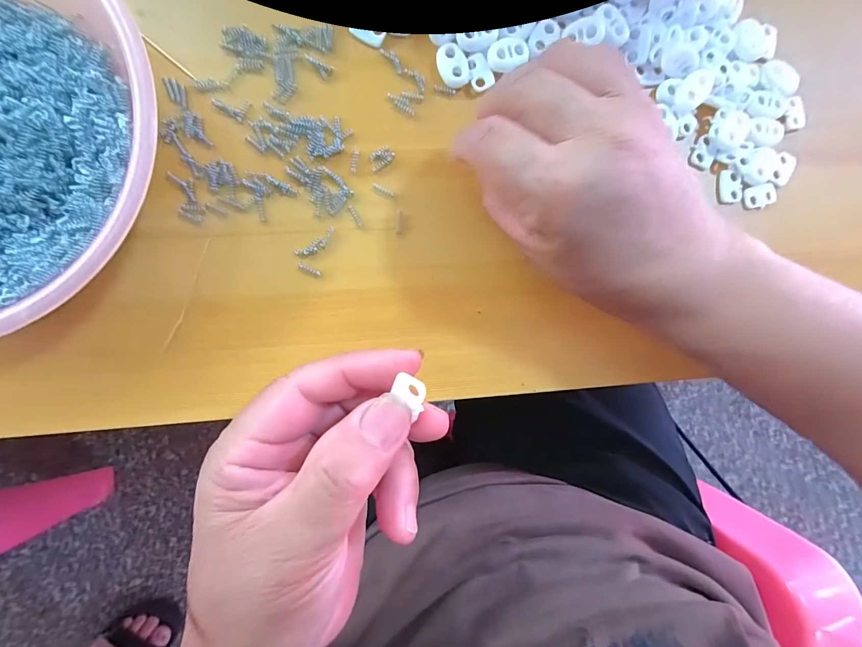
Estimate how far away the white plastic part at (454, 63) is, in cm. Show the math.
Endpoints: (452, 42), (452, 88)
Actual span ≈ 2.4 cm
Span in pixels = 88 - 42 = 46 px
Focal length ≈ 390 px
Depth = focal length * actual span / span in pixels = 390 * 2.4 / 46 = 20.3 cm
